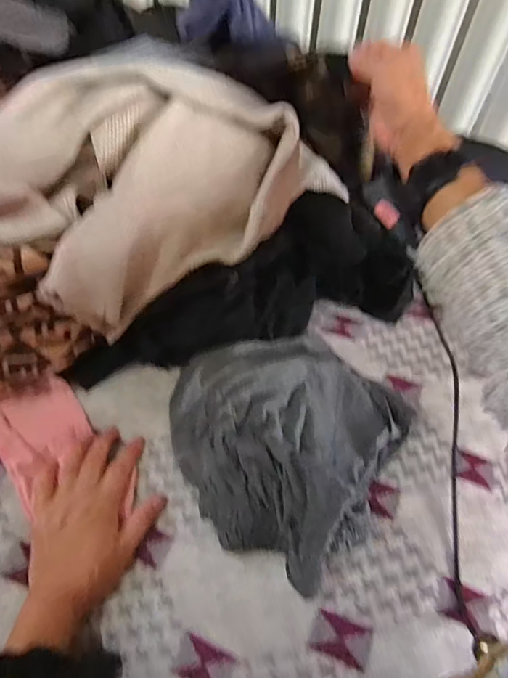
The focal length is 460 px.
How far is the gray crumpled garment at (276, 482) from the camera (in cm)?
47.4
